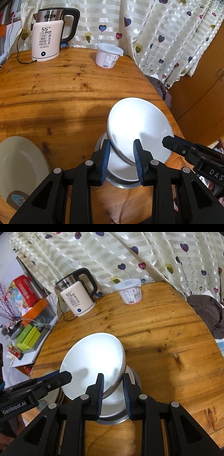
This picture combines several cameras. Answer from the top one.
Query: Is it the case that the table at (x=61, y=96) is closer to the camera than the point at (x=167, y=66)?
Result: yes
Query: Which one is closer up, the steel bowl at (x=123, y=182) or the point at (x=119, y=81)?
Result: steel bowl at (x=123, y=182)
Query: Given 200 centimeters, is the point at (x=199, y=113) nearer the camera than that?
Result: yes
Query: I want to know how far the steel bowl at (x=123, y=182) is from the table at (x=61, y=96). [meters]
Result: 0.262
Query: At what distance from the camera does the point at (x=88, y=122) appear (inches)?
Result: 10.0
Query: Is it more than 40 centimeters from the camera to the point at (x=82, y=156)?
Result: no
